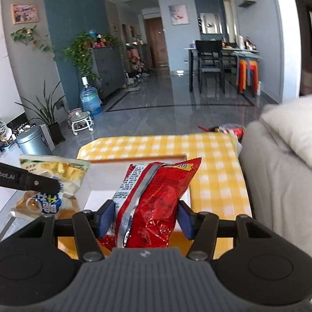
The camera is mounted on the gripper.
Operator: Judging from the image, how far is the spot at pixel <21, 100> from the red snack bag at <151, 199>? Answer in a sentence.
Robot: Taking depth into account, the spot at pixel <21, 100> and the red snack bag at <151, 199> are 206.5 cm apart.
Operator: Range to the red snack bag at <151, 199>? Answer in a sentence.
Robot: The z-distance from the camera to the red snack bag at <151, 199> is 12.7 cm.
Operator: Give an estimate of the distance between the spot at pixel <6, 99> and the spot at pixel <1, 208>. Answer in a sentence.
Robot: Measured in 3D, the distance from the spot at pixel <6, 99> to the spot at pixel <1, 208> is 106.3 cm.
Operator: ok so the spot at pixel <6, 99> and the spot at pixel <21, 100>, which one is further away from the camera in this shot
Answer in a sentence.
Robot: Of the two, the spot at pixel <6, 99> and the spot at pixel <21, 100>, the farther is the spot at pixel <21, 100>.
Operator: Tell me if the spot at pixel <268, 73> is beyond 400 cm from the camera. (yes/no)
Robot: no
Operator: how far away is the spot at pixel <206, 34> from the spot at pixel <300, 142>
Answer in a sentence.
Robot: The straight-line distance between the spot at pixel <300, 142> and the spot at pixel <206, 34> is 479.4 cm.
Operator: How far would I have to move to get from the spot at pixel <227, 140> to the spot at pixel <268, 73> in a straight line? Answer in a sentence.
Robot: Measured in 3D, the distance from the spot at pixel <227, 140> to the spot at pixel <268, 73> is 223.4 cm.
